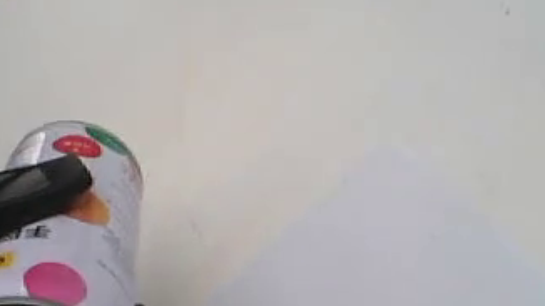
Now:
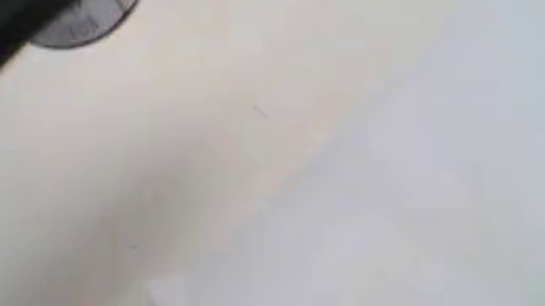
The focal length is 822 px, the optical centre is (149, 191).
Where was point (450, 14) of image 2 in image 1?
[351, 167]
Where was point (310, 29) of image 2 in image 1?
[241, 153]
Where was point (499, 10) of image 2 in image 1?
[388, 174]
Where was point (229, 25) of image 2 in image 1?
[177, 132]
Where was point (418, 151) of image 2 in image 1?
[306, 301]
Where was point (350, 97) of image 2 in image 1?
[262, 232]
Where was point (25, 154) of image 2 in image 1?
out of view
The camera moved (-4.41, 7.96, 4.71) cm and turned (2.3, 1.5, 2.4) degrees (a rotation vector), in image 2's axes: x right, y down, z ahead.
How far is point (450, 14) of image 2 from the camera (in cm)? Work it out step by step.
Same point in image 1: (351, 167)
Lens distortion: small
Corrected for the turn = (351, 167) rotated by (-2.3, -1.5, -2.4) degrees = (328, 192)
Parallax in y = 192 - 14 = 178 px
Pixels from centre = 192 - 191 = 1 px
Depth = (focal length * move down - pixels from centre * move ahead) / parallax = (822 * 7.96 - 1 * 4.71) / 178 = (6543.12 - 4.71) / 178 = 6538.41 / 178 = 36.7 cm
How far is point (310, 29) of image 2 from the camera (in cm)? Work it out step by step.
Same point in image 1: (241, 153)
Lens distortion: small
Corrected for the turn = (241, 153) rotated by (-2.3, -1.5, -2.4) degrees = (218, 183)
Parallax in y = 183 - 29 = 154 px
Pixels from centre = 183 - 191 = -8 px
Depth = (focal length * move down - pixels from centre * move ahead) / parallax = (822 * 7.96 - (-8) * 4.71) / 154 = (6543.12 - (-37.68)) / 154 = 6580.8 / 154 = 42.7 cm
